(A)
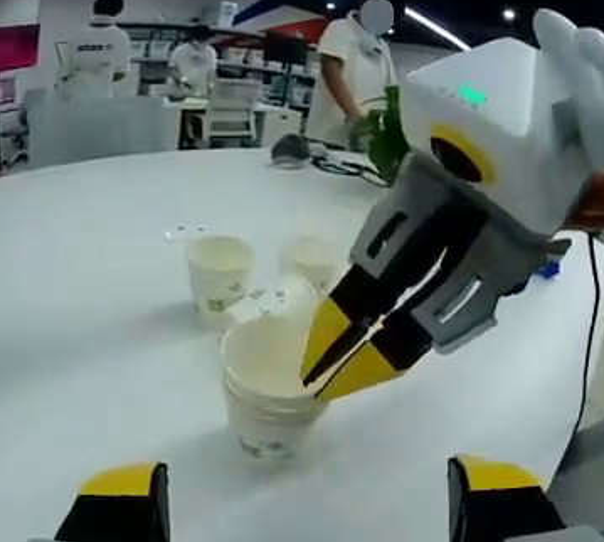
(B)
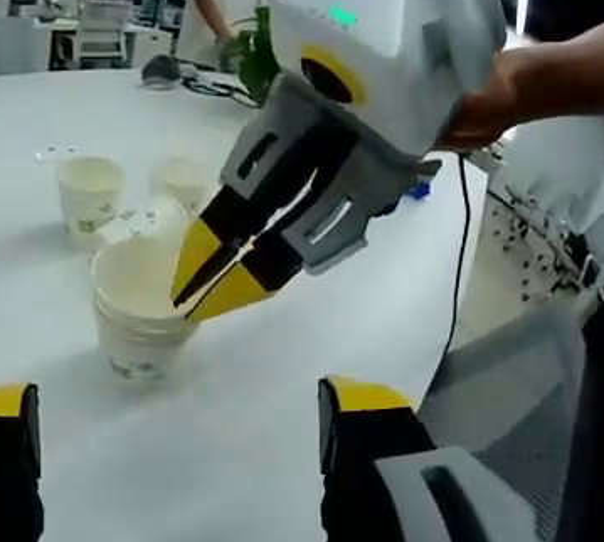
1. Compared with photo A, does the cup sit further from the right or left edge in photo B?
right
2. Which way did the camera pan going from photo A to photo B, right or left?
right
